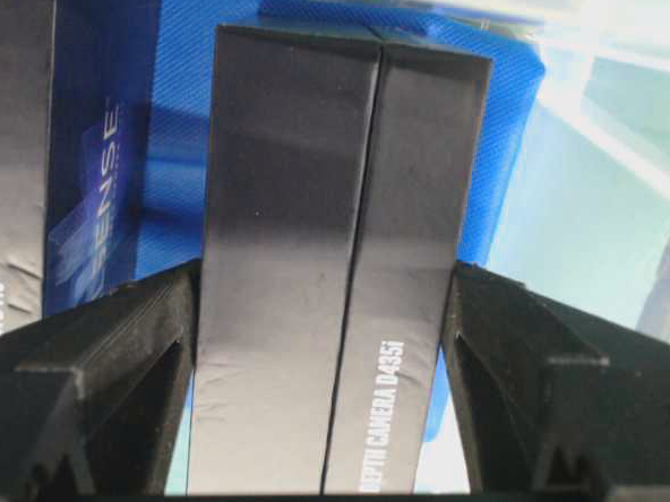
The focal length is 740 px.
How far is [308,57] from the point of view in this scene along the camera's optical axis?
0.392 feet

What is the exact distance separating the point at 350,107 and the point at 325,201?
1.7 cm

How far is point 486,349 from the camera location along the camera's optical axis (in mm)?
118

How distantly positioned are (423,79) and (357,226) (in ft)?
0.093

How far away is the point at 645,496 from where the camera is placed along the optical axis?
0.260 feet

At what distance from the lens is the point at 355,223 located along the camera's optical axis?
5.23 inches

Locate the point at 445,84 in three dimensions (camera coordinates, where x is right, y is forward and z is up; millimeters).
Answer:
(18, 123, 28)

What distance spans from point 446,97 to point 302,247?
0.119ft

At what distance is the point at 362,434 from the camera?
15.4 centimetres

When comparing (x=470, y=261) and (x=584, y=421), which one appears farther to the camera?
(x=470, y=261)

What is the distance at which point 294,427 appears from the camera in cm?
15.1

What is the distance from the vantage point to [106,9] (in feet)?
0.562

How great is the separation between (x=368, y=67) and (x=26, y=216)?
3.23 inches

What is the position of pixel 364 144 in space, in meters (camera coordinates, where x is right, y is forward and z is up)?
(0.005, 0.126, 0.018)

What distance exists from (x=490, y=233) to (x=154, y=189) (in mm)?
110

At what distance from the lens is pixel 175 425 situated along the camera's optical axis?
0.135m

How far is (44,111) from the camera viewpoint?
0.149 metres

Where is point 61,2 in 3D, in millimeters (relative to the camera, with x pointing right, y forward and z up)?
(-54, 146, 50)

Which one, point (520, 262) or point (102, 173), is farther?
point (520, 262)

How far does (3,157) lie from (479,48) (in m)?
0.137

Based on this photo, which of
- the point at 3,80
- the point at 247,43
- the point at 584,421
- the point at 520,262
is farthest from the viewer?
the point at 520,262

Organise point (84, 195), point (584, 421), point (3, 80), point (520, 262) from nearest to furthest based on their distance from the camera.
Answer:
point (584, 421)
point (3, 80)
point (84, 195)
point (520, 262)
